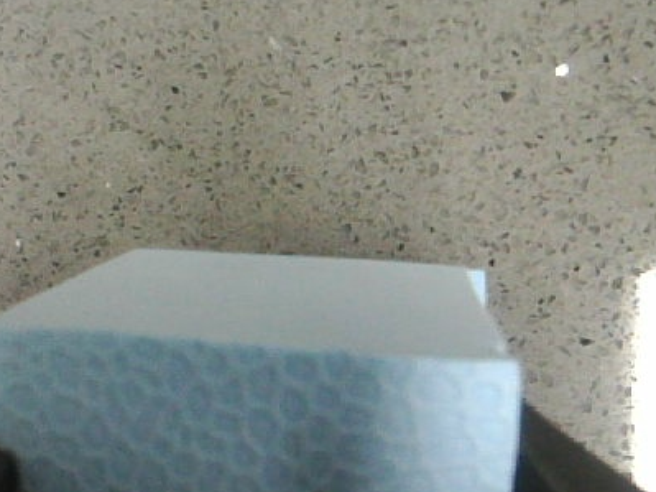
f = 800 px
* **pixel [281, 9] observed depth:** 23.3 centimeters
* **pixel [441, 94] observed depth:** 22.4 centimeters
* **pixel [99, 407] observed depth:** 8.5 centimeters
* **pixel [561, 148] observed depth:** 21.8 centimeters
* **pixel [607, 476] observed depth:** 9.0 centimeters
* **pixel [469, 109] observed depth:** 22.3 centimeters
